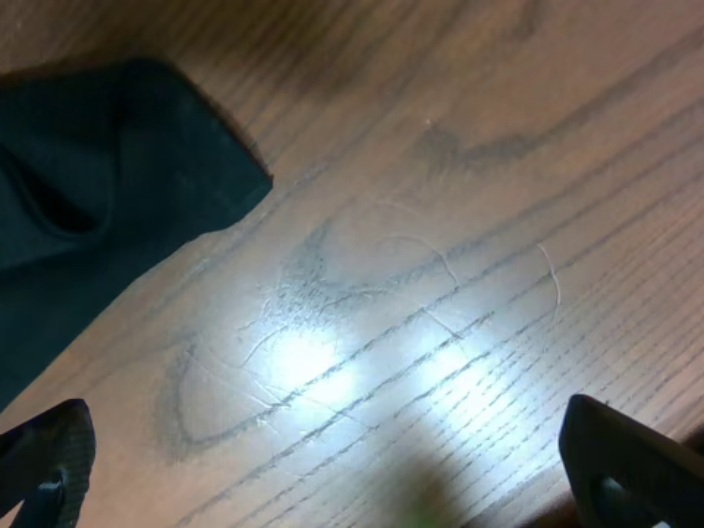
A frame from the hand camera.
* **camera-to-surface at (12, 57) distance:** 158 mm.
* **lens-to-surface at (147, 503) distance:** 220 mm.
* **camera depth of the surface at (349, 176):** 184 mm.
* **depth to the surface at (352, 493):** 230 mm.
